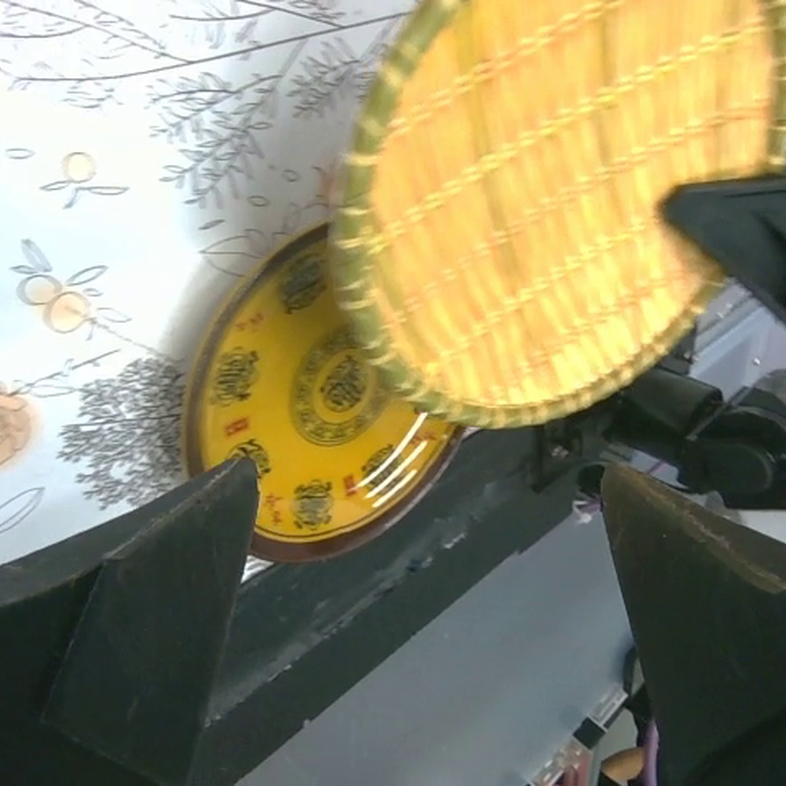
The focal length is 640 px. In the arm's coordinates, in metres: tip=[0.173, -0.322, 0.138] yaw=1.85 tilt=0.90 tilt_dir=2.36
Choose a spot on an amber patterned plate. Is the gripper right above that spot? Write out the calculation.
Amber patterned plate: pixel (285, 397)
Going straight down, the gripper lands at: (203, 355)
Gap right in the picture ≈ 0.036 m
Gap up in the picture ≈ -0.032 m
Picture right, in the arm's axes = (cos(yaw), sin(yaw)) = (cos(1.85), sin(1.85)) = (-0.276, 0.961)
Picture up, in the arm's axes = (-sin(yaw), cos(yaw)) = (-0.961, -0.276)
Move = gap right × picture right + gap up × picture up = 0.036 × (-0.276, 0.961) + (-0.032) × (-0.961, -0.276) = (0.021, 0.043) m
Target = tip + move = (0.173, -0.322) + (0.021, 0.043) = (0.194, -0.279) m
Distance to move = √(0.021² + 0.043²) = 0.048 m
Lined up (within 0.02 m)? 0.048 ≥ 0.02, so no
